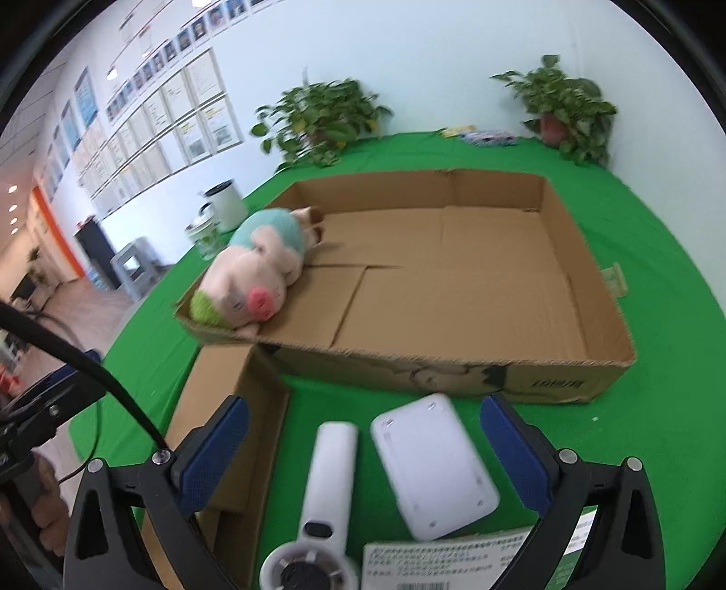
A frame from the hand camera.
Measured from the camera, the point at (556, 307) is 280 mm away.
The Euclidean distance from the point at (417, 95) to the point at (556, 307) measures 1078 mm.
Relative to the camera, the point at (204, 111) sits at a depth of 1084 mm.
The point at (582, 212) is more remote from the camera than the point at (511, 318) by 129 mm.
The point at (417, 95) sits 878 mm from the camera.
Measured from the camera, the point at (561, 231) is 310 mm away.
